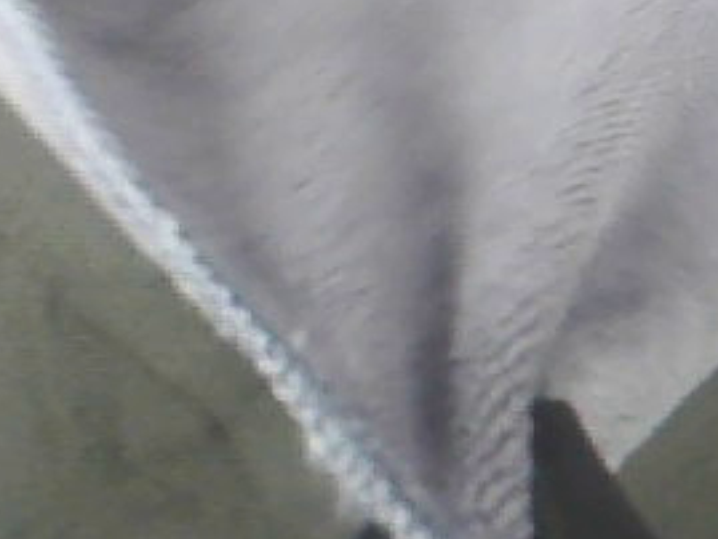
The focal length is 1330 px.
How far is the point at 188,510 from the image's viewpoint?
31.1cm

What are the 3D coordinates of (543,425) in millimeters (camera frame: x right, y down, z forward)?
(15, 13, 111)

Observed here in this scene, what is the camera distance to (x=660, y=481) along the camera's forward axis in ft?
0.944

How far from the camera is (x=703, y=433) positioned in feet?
0.935

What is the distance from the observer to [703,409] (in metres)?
0.285

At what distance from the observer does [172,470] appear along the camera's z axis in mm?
311

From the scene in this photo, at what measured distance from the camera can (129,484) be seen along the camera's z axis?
31.3 cm

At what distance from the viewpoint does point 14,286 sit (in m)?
0.316

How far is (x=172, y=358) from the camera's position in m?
0.309

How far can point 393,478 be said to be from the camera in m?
0.103
